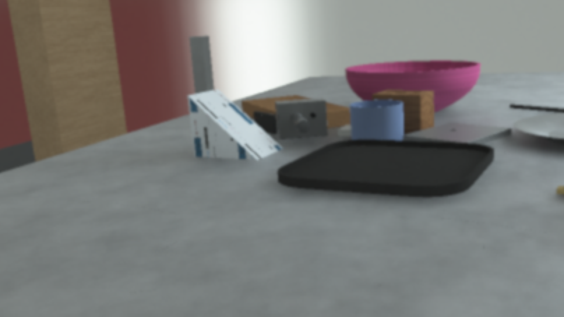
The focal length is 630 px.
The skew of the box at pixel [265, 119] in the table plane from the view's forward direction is 29°.
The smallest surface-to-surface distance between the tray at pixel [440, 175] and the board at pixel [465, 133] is 0.4 inches.
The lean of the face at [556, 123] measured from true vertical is 75°.
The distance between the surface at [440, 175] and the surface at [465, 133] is 7.4 inches.
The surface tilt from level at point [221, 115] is 40°.
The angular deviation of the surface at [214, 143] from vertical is 0°.
